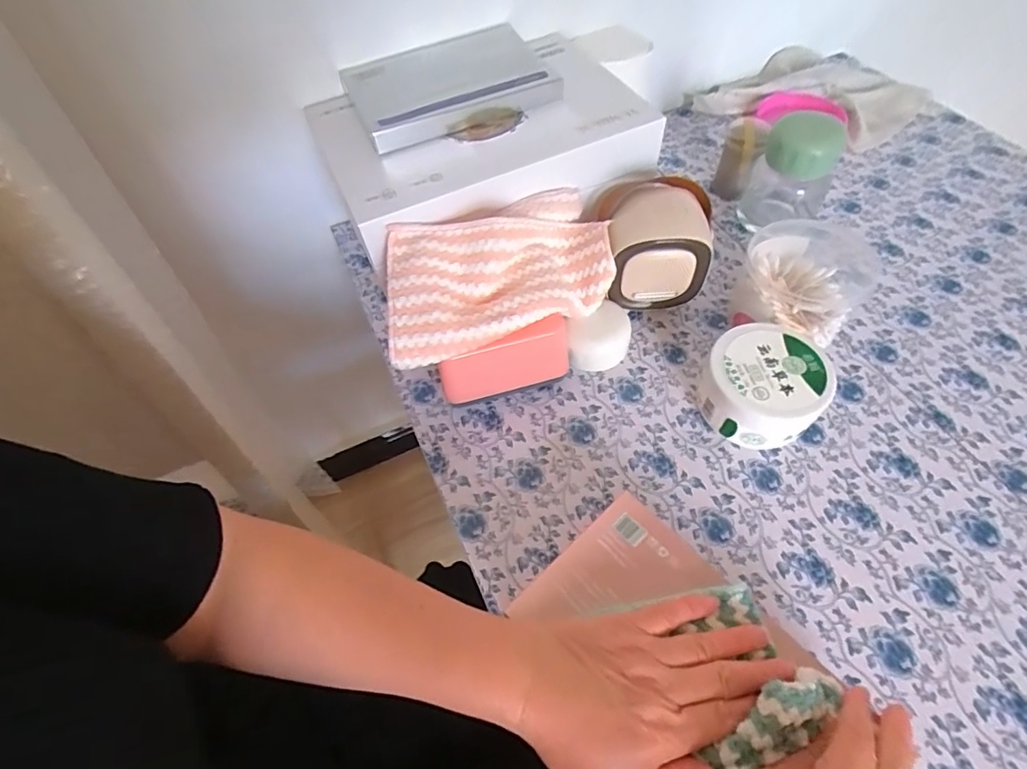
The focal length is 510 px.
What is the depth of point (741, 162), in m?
0.555
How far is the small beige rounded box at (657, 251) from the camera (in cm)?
48.3
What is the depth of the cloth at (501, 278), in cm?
42.9
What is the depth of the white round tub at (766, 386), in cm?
42.3
